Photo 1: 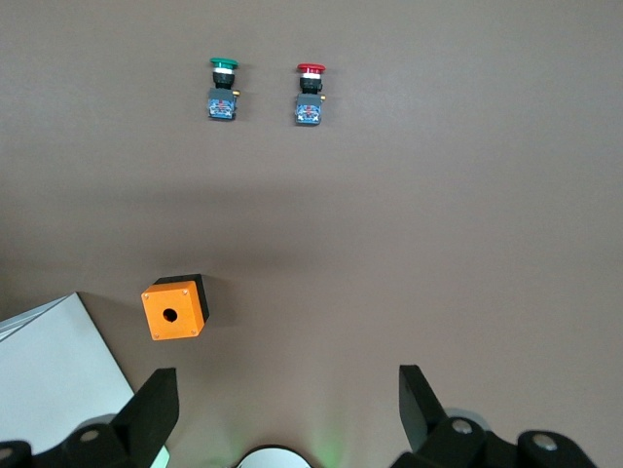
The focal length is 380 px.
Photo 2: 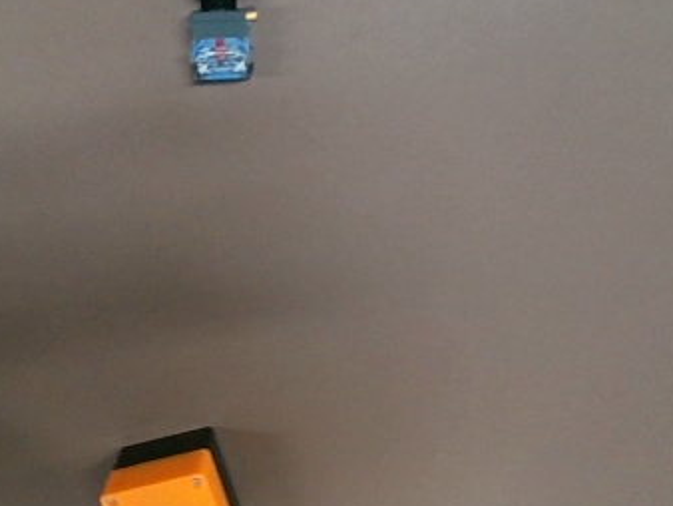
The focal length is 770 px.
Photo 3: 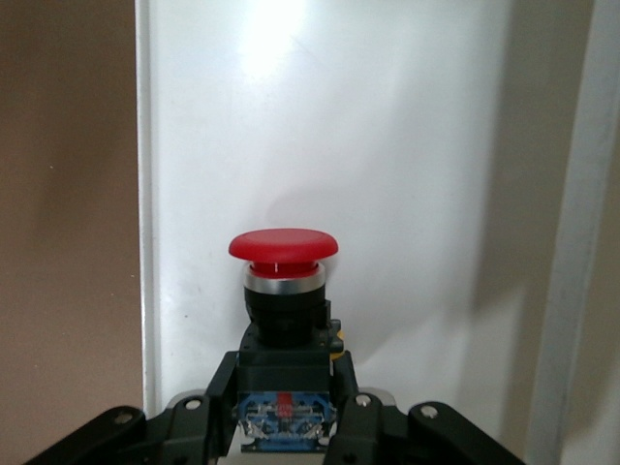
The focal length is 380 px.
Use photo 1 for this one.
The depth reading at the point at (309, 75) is 19.9 in.
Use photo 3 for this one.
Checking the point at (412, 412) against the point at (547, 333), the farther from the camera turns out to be the point at (547, 333).
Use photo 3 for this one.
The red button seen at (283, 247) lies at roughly 5.1 in from the camera.
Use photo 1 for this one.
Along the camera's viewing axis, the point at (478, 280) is 23.9 in out.
